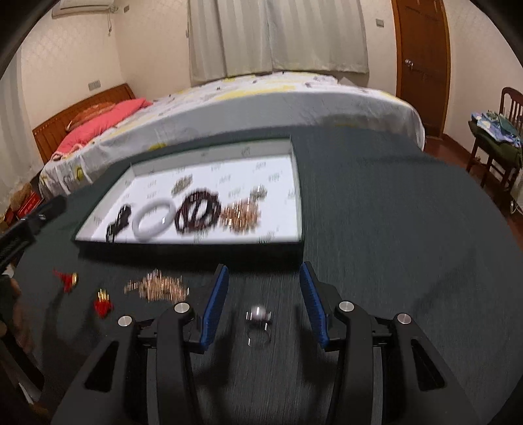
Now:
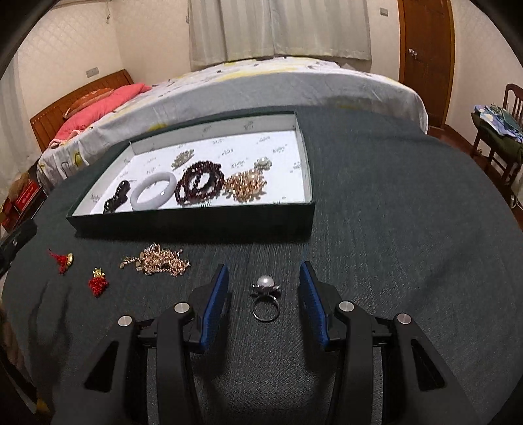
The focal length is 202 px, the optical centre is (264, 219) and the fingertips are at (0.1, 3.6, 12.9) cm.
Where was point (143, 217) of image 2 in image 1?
[144, 244]
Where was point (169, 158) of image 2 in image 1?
[168, 182]
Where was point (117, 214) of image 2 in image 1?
[119, 239]
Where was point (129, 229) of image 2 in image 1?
[132, 254]
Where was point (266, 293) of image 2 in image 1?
[259, 319]
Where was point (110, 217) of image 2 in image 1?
[113, 242]
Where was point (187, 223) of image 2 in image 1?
[186, 252]
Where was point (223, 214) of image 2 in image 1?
[219, 245]
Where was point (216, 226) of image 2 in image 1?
[213, 257]
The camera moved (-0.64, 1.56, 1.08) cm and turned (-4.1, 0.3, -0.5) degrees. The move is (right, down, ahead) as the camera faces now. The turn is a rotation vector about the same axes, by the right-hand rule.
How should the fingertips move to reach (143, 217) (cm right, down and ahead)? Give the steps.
Match in image 1: (144, 244)
Lens distortion: too large to triangulate
Depth by eye ≈ 16.2 cm
Right of the camera ≈ -11.2 cm
Down from the camera ≈ -0.2 cm
From the fingertips = (right, down, depth) - fingertips = (-11.2, -0.2, 16.2) - (0.1, 3.6, 12.9) = (-11.3, -3.8, 3.3) cm
Between the fingers? no
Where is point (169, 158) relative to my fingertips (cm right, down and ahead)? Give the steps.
Match in image 1: (168, 182)
Lens distortion: too large to triangulate
Depth by eye ≈ 29.6 cm
Right of the camera ≈ -15.8 cm
Down from the camera ≈ -10.2 cm
From the fingertips = (right, down, depth) - fingertips = (-15.8, -10.2, 29.6) - (0.1, 3.6, 12.9) = (-15.9, -13.8, 16.7) cm
Between the fingers? no
